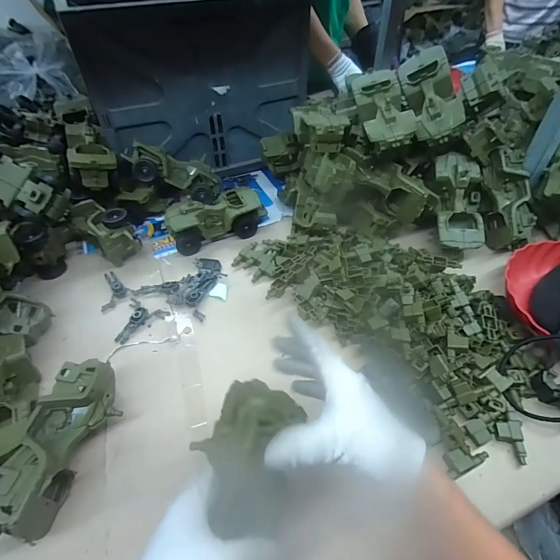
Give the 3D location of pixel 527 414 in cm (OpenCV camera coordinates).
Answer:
(31.1, 17.0, 43.3)

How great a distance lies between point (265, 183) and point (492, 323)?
0.54m

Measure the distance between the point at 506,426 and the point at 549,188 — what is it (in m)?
0.41

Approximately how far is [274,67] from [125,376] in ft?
2.09

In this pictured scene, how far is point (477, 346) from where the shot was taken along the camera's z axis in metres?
0.48

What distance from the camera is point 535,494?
38.1 centimetres

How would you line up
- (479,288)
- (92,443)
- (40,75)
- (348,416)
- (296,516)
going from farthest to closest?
(40,75), (479,288), (92,443), (296,516), (348,416)

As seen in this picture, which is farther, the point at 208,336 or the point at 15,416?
the point at 208,336

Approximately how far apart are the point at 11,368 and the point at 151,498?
0.25 meters

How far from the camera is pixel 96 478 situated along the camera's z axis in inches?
15.43

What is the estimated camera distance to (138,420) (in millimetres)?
435

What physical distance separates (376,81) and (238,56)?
0.26m

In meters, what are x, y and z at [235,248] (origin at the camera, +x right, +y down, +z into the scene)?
(-0.085, -0.060, 0.654)

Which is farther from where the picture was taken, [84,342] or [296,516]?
[84,342]

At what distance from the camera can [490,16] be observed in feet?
4.83

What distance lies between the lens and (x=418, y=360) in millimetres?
436

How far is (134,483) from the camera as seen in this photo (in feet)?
1.27

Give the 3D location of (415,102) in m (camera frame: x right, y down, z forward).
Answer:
(0.241, -0.315, 0.611)

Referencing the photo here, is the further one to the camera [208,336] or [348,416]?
[208,336]

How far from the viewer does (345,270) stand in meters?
0.53

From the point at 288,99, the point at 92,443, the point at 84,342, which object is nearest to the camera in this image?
the point at 92,443

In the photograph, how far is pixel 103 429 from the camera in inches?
16.78

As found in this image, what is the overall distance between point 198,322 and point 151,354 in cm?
8.1
